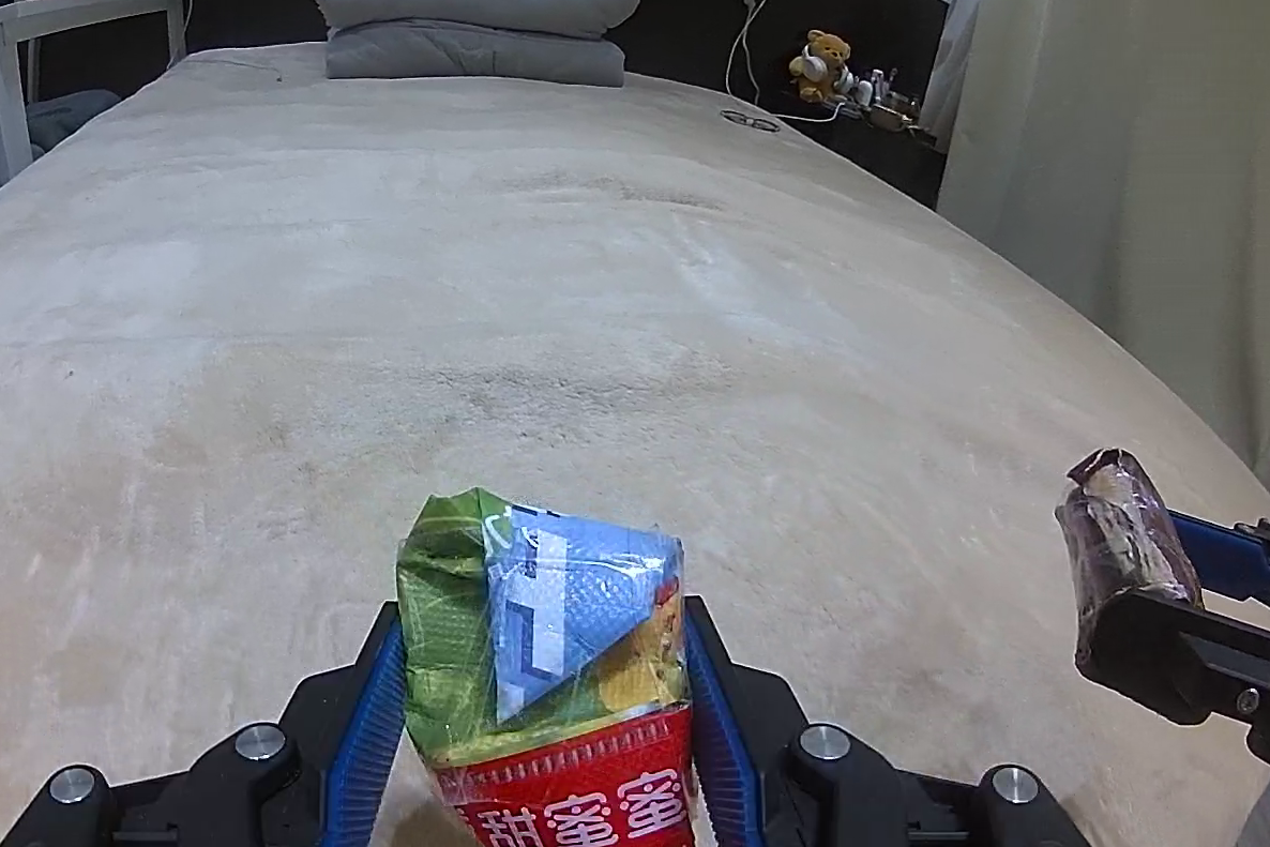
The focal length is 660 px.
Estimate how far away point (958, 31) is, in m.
1.589
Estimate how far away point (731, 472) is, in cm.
29.4
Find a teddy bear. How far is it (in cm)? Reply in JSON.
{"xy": [820, 67], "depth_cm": 163.9}
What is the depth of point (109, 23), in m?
1.203
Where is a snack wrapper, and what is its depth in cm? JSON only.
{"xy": [541, 623], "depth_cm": 10.0}
